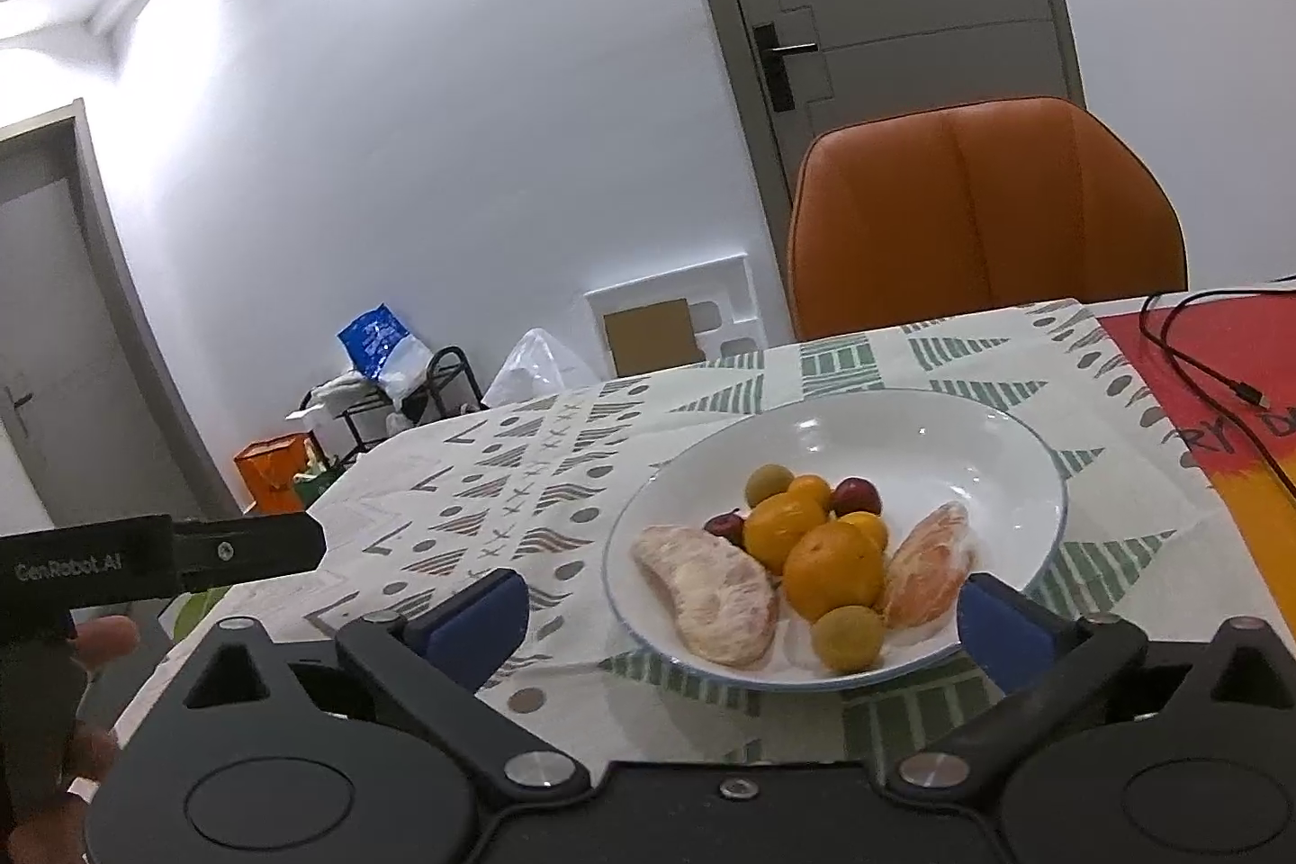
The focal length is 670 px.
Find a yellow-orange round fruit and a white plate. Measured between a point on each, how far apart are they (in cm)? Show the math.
Yellow-orange round fruit: pixel (837, 566), depth: about 25.6 cm
White plate: pixel (927, 448), depth: about 34.0 cm
Offset in the image plane: about 7.2 cm
Depth offset = 34.0 - 25.6 = 8.4 cm
Straight-line distance = sqrt(offset in the image plane^2 + depth offset^2) = sqrt(7.2^2 + 8.4^2) = 11.1 cm
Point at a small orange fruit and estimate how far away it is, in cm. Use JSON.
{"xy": [867, 521], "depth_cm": 29.2}
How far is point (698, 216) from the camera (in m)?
1.718
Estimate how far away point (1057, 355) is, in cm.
42.0
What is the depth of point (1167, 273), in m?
0.647
